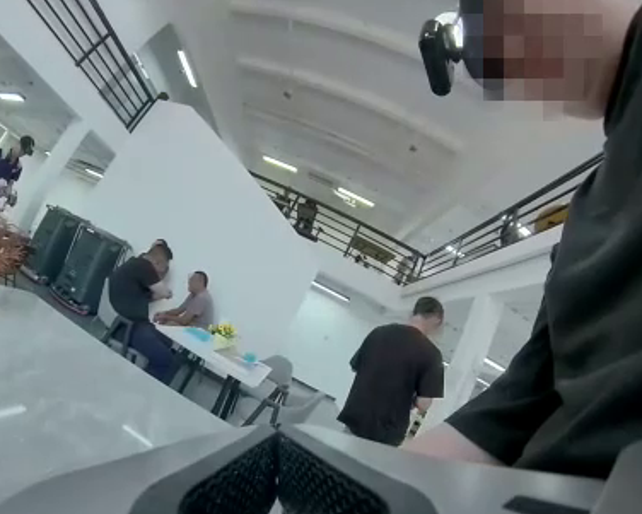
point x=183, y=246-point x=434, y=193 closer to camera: point x=183, y=246
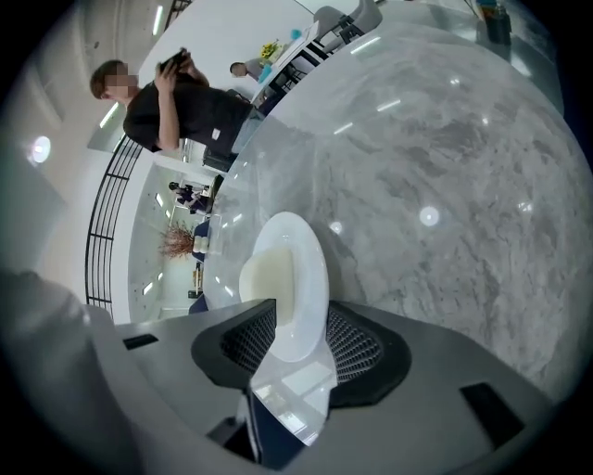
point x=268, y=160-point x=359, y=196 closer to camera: point x=359, y=196
